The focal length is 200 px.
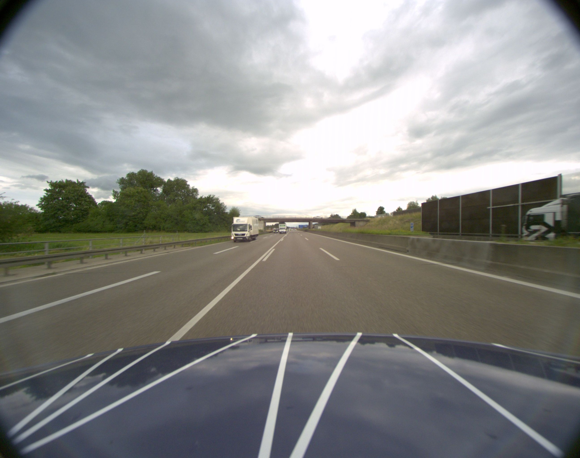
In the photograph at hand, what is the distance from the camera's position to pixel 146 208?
7398 centimetres

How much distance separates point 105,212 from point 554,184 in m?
101

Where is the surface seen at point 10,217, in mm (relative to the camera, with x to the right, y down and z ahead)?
(-32457, -1629, 23572)

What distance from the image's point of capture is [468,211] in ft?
104

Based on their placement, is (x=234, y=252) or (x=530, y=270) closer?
(x=530, y=270)

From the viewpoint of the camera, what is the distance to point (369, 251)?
13972 millimetres

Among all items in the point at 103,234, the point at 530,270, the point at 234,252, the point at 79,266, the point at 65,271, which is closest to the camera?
the point at 530,270

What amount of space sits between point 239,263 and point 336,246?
397 inches

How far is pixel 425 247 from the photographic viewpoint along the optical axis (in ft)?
32.6

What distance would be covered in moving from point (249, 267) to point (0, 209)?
37050 millimetres

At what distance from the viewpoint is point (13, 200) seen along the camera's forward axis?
25182mm

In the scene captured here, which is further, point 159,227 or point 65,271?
point 159,227

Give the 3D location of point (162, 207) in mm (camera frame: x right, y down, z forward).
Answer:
(-47563, -8850, 75253)

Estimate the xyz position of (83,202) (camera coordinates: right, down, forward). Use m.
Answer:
(-69.82, -9.68, 68.50)

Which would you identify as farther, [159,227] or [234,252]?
[159,227]

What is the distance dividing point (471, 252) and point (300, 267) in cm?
630

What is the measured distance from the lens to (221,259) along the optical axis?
12.0 m

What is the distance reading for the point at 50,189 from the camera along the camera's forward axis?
65.9 metres

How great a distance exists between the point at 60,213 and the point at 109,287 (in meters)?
91.1

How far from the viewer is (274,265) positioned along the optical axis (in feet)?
30.6

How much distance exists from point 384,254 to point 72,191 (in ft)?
314

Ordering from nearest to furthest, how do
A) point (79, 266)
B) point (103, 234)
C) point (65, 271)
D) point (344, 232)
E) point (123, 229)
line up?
point (65, 271)
point (79, 266)
point (344, 232)
point (103, 234)
point (123, 229)

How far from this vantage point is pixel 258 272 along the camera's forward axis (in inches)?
312
